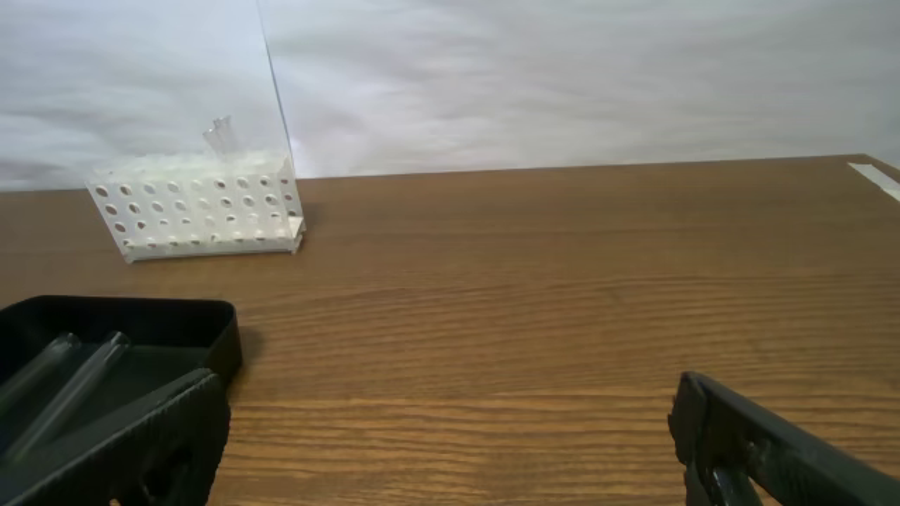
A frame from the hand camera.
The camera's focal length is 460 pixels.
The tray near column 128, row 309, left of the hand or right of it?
Left
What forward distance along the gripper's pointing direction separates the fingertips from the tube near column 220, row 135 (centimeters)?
Approx. 35.8 cm
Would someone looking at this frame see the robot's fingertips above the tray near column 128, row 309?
Nope
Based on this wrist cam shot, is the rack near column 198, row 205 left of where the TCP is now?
Yep
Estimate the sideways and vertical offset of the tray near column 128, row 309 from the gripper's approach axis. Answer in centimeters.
Left 24.4 cm / down 12.4 cm
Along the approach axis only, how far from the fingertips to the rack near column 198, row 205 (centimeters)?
Approx. 33.9 cm
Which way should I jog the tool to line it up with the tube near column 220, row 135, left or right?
Left
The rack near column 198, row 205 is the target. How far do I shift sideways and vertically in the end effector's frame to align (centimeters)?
Left 24.9 cm / down 9.4 cm
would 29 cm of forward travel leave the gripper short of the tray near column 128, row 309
Nope
